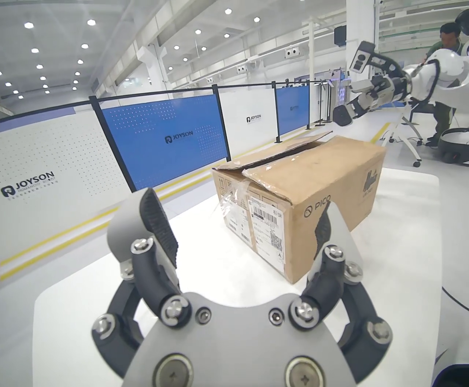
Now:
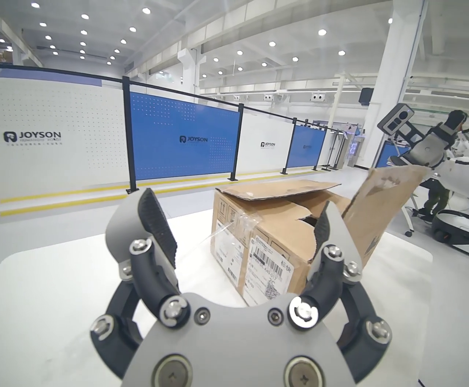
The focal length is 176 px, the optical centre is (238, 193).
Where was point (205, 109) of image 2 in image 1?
[181, 102]
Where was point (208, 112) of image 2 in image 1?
[185, 104]
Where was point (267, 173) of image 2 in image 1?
[262, 146]
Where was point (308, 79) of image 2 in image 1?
[276, 36]
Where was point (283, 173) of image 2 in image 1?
[278, 141]
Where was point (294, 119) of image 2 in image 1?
[273, 83]
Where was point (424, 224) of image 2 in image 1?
[431, 150]
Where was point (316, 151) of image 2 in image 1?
[304, 109]
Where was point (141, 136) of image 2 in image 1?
[128, 149]
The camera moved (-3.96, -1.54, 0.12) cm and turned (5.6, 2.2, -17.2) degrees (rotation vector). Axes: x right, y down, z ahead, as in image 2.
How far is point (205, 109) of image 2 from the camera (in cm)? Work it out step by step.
Match in image 1: (181, 102)
Lens distortion: small
Without the rotation = (181, 102) rotated by (-5.6, -2.2, 17.2) degrees = (202, 109)
Parallax in x = 202 - 205 = -3 px, too small to triangulate
Depth ~ 223.3 cm
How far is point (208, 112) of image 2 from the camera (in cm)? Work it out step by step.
Match in image 1: (185, 104)
Lens distortion: small
Without the rotation = (185, 104) rotated by (-5.6, -2.2, 17.2) degrees = (206, 112)
Parallax in x = 206 - 208 = -2 px, too small to triangulate
Depth ~ 228.0 cm
